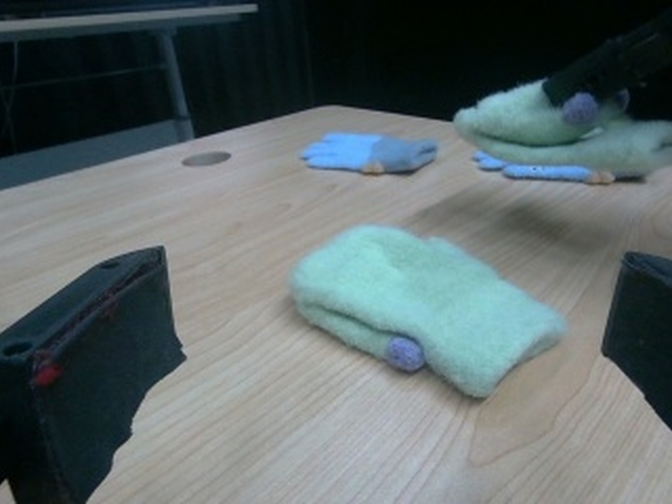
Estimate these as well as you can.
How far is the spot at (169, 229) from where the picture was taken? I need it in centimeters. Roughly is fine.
I'd say 33 centimeters.

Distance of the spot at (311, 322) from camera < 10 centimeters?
No

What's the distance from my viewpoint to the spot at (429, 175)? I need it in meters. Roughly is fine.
I'd estimate 0.38 meters.

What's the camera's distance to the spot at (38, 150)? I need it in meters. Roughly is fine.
1.46 meters, roughly.

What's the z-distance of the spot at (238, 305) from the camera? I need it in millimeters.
236 millimeters.

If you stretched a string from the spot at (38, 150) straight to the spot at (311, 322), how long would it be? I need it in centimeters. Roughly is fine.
roughly 159 centimeters

